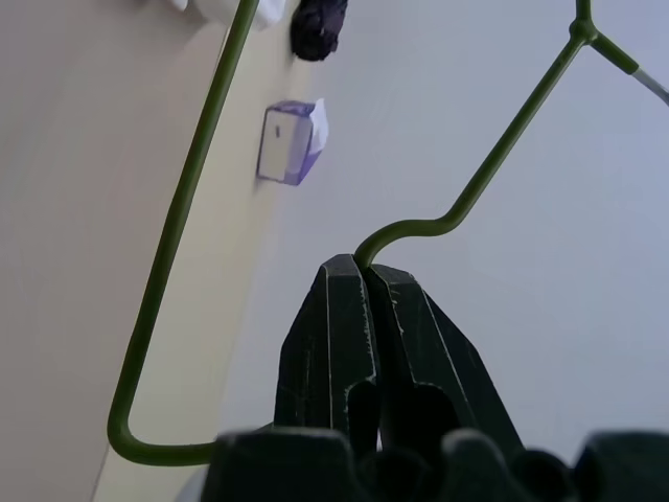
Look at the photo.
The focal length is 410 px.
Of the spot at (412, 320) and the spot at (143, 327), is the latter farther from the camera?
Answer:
yes
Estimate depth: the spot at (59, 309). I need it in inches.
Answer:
8.1
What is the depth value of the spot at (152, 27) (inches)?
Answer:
8.7
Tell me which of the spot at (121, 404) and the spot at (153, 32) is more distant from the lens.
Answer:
spot at (153, 32)
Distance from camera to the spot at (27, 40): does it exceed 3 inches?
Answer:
yes
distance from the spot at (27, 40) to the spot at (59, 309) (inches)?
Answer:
4.8
